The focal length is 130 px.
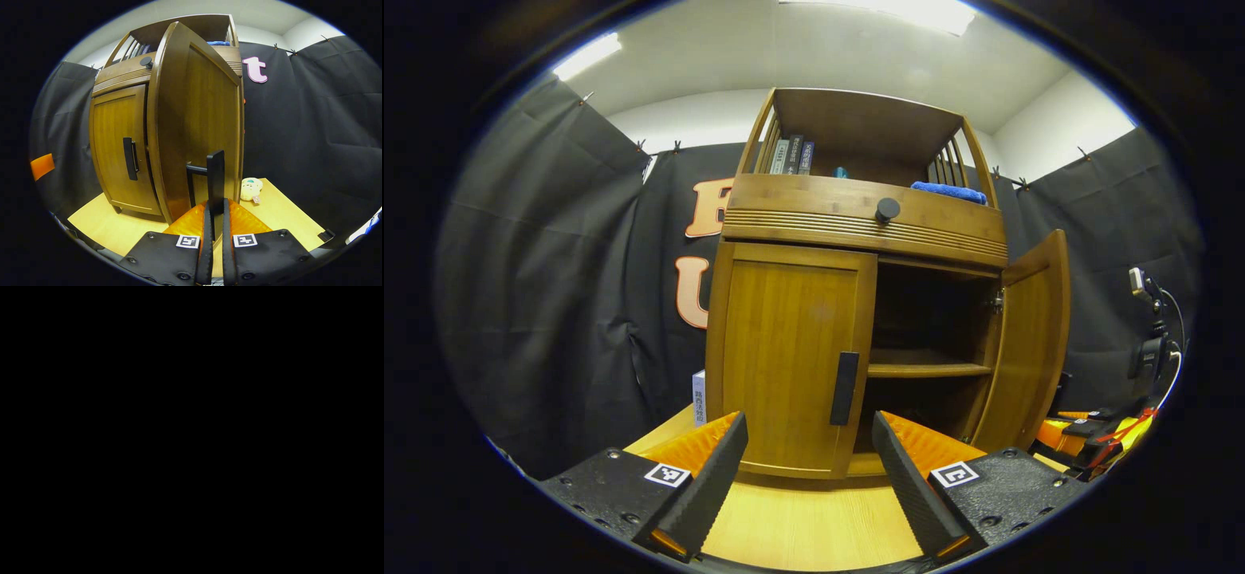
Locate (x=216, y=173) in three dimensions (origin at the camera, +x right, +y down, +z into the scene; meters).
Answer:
(0.023, 0.032, 0.112)

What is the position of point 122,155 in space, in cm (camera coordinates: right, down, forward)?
(-23.4, 4.3, 38.2)

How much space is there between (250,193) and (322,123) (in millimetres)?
756

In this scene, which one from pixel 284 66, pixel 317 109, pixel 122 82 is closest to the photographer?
pixel 122 82

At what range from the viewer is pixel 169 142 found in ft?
0.468

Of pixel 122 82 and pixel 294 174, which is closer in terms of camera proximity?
pixel 122 82

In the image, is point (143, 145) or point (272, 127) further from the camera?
point (272, 127)

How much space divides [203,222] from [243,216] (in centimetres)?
3.6

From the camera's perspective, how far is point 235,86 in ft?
0.961

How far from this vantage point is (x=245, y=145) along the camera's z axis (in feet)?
2.885

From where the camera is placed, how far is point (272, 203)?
514mm

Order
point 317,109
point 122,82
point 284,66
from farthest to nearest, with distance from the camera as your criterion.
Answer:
point 284,66
point 317,109
point 122,82

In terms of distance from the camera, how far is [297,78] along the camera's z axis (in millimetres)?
639

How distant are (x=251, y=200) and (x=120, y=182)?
673mm

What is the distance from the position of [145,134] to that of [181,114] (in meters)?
0.252

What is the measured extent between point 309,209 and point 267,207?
578mm

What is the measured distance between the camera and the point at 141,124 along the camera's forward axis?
357 millimetres

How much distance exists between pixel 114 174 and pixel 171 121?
1.336 feet

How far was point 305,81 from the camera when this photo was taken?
574mm

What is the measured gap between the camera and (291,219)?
1.107 ft

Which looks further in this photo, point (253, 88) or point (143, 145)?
point (253, 88)

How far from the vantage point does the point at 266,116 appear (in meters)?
0.793

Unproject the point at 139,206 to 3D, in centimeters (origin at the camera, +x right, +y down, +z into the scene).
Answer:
(-22.2, 28.3, 42.2)
